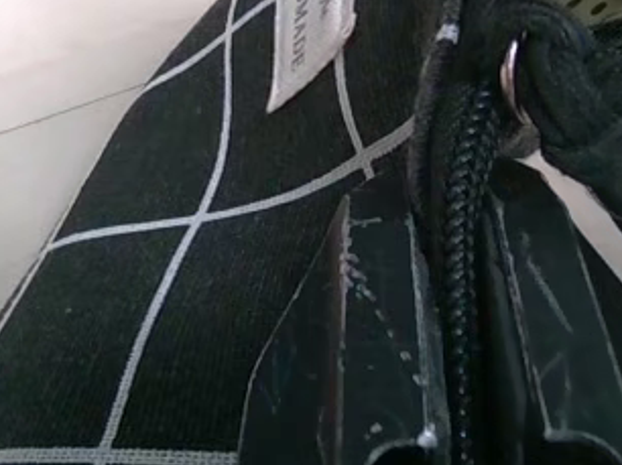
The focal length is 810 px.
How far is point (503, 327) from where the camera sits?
2.57 inches

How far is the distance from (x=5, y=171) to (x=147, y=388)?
96 mm

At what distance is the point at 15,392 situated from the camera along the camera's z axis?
0.128 metres

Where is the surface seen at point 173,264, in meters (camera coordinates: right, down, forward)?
(-0.022, 0.005, 0.130)

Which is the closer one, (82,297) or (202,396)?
(202,396)

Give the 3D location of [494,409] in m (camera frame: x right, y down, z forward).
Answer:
(0.015, 0.014, 0.065)

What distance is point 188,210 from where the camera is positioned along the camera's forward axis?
14.0 cm

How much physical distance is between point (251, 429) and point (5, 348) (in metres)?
0.091

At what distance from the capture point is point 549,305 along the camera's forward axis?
0.065 metres

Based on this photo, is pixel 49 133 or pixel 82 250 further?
pixel 49 133

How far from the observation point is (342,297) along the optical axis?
0.067m

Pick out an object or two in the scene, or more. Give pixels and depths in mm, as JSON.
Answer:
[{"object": "grid pouch", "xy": [179, 246], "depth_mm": 132}]

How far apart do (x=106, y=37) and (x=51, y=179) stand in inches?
2.47

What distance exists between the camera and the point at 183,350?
11.3 centimetres

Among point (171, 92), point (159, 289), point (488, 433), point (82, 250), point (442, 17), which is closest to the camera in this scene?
point (488, 433)

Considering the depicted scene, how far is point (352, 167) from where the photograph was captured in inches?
4.30

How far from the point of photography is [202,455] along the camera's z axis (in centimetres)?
9.9

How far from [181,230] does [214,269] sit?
1.7 centimetres
